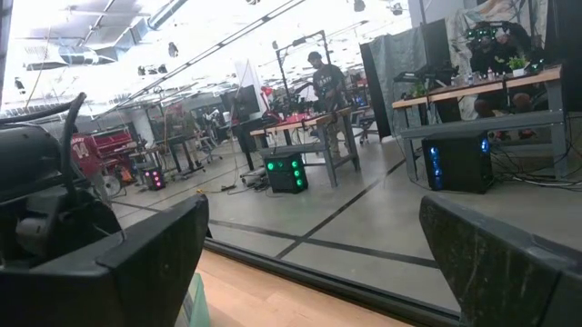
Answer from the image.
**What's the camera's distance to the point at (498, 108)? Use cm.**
261.7

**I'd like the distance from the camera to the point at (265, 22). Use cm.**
480.3

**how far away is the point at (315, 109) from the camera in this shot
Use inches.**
142.8

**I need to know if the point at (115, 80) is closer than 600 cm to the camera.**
Yes.

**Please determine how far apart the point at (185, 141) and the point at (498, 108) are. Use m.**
4.358

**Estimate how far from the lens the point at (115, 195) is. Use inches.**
192.7

